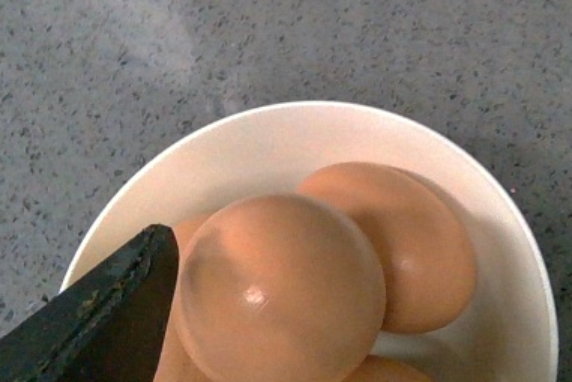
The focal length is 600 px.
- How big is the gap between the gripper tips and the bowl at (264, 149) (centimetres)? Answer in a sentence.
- The bowl at (264, 149) is located 8.2 centimetres from the end effector's fingertips.
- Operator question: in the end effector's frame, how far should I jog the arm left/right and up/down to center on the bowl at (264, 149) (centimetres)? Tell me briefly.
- It's 3.5 centimetres to the left and 2.7 centimetres down.
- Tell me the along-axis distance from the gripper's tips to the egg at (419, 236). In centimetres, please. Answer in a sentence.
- Along the gripper's pointing direction, the egg at (419, 236) lies ahead of the fingertips by 4.0 centimetres.
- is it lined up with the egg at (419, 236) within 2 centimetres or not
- Nope.
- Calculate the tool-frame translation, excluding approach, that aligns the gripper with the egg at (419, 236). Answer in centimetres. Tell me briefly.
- Move 0.8 centimetres to the right and 3.5 centimetres down.
